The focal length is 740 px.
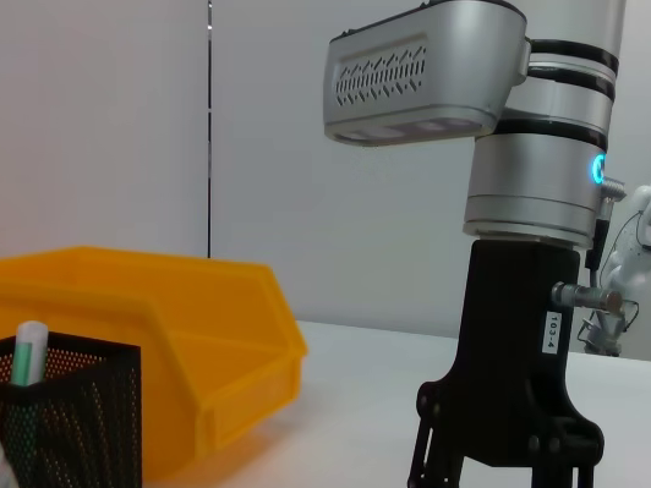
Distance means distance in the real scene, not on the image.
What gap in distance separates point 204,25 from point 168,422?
56.4 centimetres

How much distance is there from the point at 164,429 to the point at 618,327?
1.698 metres

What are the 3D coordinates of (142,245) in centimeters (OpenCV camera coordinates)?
(-19.4, 0.1, 80.0)

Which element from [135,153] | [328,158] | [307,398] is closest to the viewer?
[307,398]

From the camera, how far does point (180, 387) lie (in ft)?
1.409

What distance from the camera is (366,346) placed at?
787 millimetres

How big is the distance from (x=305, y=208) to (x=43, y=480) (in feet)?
1.915

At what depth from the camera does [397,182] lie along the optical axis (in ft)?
2.778

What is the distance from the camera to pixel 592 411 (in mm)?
611

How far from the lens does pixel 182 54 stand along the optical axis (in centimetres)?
83.8

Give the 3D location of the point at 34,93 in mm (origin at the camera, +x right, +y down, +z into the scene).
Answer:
(-244, -127, 640)

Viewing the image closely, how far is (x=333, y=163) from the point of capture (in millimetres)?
863

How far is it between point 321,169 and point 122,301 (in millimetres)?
461

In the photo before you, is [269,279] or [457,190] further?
[457,190]

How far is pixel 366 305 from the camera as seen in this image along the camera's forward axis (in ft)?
2.874

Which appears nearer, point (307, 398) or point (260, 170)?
point (307, 398)

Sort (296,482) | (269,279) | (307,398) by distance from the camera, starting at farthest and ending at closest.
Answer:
(307,398) → (269,279) → (296,482)

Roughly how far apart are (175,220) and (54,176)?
0.653 ft

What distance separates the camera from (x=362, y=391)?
644 millimetres

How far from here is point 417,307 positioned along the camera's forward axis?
2.820ft

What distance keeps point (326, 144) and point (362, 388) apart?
0.320 meters

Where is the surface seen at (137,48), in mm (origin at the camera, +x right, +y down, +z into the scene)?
(-189, -198, 762)
